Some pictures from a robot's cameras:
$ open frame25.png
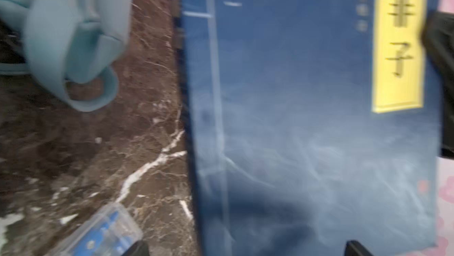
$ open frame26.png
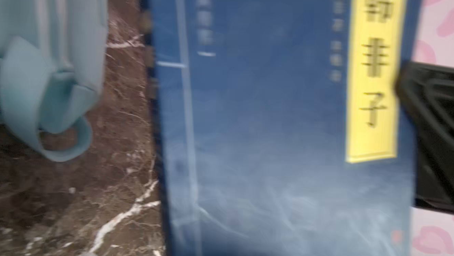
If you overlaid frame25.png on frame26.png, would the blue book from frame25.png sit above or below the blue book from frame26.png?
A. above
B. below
A.
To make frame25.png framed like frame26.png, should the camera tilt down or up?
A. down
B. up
B.
